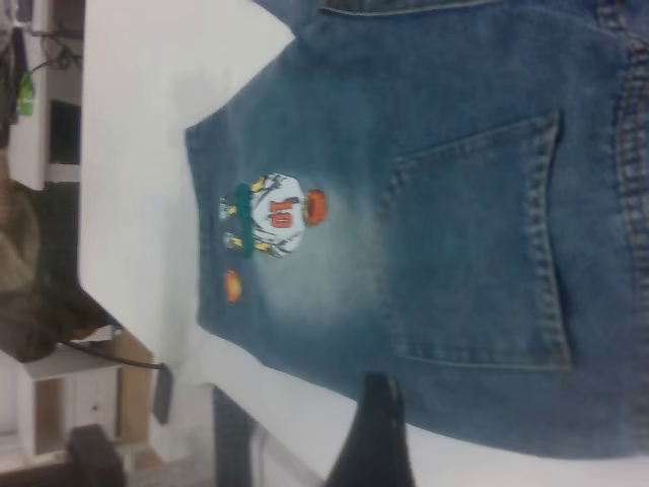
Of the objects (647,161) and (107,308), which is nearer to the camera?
(647,161)

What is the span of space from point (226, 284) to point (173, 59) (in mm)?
235

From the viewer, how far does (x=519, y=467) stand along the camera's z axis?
339 millimetres

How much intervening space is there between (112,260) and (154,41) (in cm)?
28.0

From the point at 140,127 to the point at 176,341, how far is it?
237 millimetres

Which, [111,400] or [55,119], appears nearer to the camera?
[55,119]

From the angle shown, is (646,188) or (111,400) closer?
(646,188)

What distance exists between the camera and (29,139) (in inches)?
62.10

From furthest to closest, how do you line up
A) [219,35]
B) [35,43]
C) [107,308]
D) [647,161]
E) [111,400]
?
[111,400], [35,43], [107,308], [219,35], [647,161]

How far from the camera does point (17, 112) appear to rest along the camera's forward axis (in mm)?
1634

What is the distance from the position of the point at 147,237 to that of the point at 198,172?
0.150 m

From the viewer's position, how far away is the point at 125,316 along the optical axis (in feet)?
2.462

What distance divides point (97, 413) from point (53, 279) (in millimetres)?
1392

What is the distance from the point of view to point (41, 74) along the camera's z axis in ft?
4.968

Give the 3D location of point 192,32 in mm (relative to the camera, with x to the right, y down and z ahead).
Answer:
(-118, -200, 577)

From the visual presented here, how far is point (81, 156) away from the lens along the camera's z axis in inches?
33.09

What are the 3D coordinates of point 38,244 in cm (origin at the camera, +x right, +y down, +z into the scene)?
(-82.3, -1.3, 182.6)

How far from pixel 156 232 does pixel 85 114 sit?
264 mm

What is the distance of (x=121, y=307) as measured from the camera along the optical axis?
2.487 ft

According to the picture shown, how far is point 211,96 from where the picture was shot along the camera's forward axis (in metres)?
0.551

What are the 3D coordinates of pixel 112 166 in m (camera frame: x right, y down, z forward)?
(-0.251, -0.099, 0.753)

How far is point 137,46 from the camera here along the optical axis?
0.674 metres

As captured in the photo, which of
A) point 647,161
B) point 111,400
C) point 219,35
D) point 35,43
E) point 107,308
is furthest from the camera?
point 111,400
